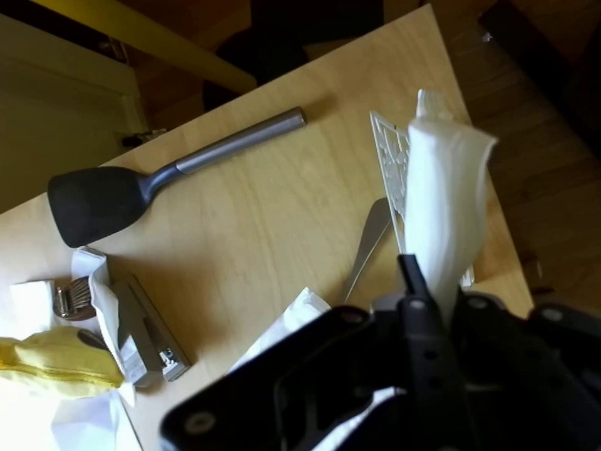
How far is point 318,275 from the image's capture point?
1.652 ft

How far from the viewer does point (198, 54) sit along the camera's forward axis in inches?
46.03

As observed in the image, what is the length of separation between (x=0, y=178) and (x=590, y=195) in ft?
4.381

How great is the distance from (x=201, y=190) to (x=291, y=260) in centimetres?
14.2

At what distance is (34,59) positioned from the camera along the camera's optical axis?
1.301m

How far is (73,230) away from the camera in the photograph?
0.582m

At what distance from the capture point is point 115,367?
0.579 m

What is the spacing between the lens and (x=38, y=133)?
3.926 feet

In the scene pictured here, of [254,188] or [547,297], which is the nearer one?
[254,188]

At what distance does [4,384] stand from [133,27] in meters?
0.691

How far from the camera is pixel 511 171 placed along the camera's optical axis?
3.684 ft

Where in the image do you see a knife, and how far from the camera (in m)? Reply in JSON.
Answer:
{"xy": [369, 240], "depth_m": 0.475}

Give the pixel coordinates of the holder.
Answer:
[394,163]

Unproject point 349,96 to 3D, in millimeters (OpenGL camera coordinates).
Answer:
(52, 136, -484)

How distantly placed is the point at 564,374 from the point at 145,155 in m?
0.574

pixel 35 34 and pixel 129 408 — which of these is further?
pixel 35 34

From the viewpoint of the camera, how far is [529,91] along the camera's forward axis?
109.7cm

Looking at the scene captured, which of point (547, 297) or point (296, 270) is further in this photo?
point (547, 297)

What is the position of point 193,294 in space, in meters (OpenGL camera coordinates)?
(-0.130, -0.084, -0.573)
